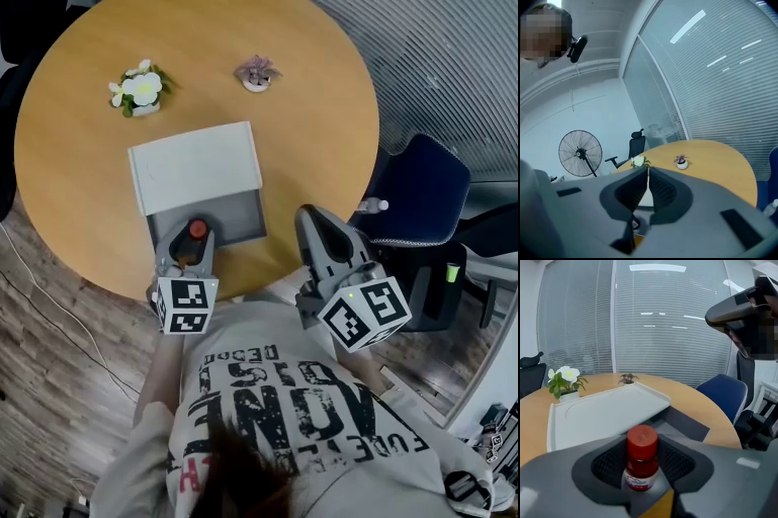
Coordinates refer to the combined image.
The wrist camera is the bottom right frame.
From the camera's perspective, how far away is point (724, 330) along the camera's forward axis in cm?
13.4

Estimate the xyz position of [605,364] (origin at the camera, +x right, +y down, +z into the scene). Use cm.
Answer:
(-41.0, -23.5, 83.4)

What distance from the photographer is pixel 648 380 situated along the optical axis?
0.656 metres

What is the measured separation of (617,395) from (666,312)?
2.631ft

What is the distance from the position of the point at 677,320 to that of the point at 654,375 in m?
0.515

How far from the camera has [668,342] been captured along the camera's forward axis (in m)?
0.758

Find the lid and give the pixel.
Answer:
[598,412]

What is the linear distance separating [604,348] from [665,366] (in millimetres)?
568

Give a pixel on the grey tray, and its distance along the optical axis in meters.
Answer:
(688, 422), 0.200 meters

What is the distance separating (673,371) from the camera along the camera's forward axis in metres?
0.853

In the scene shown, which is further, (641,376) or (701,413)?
(641,376)

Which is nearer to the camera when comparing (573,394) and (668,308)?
(573,394)

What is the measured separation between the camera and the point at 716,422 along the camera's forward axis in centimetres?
25.7

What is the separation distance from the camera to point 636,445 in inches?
3.17

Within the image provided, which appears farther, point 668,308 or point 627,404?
point 668,308

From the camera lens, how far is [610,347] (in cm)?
77.5

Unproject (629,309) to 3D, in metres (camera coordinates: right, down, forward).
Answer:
(-0.154, -0.666, 0.649)

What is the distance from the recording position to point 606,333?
28.62 inches

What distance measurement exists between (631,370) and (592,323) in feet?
1.910
